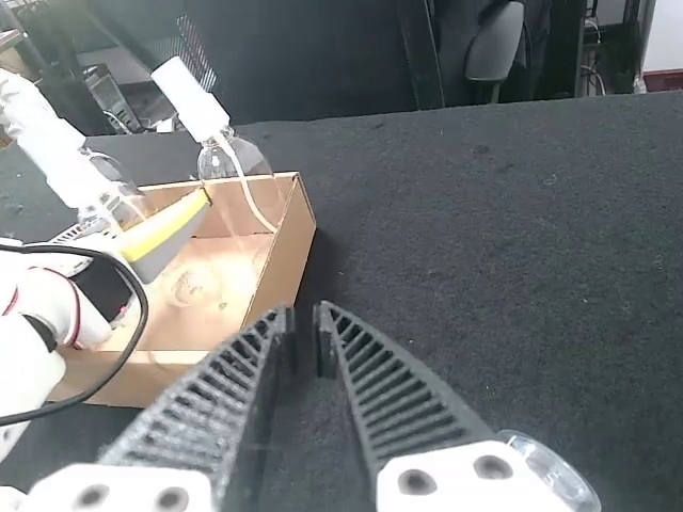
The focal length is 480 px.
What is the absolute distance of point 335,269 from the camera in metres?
0.326

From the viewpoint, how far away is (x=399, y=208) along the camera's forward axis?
1.173 ft

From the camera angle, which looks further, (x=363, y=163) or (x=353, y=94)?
(x=353, y=94)

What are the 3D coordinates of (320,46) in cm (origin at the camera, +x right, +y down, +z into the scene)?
(-3.6, -25.2, 57.9)

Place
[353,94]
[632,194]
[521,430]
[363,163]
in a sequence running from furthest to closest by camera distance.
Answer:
[353,94] > [363,163] > [632,194] > [521,430]

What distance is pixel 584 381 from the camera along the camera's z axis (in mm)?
231

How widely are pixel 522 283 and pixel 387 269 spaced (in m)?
0.083

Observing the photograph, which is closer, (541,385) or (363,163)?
(541,385)

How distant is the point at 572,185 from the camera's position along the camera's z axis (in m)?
0.331

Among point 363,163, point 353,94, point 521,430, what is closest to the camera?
point 521,430

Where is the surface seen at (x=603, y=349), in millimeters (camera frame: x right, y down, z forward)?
(126, 46, 240)

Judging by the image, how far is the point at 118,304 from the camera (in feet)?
0.877

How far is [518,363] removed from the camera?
9.67 inches

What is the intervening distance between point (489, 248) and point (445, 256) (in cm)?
2.8

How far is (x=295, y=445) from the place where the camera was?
24.4 cm

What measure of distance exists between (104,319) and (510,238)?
244 mm

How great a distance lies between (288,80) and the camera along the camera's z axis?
628mm

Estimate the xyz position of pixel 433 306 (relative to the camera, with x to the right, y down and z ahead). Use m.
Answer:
(0.049, 0.030, 0.284)

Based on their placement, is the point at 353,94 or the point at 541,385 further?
the point at 353,94

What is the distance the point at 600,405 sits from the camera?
0.221 metres

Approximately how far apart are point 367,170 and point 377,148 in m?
0.032

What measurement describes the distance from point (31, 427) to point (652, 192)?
0.419 meters

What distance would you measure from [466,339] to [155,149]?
17.50 inches
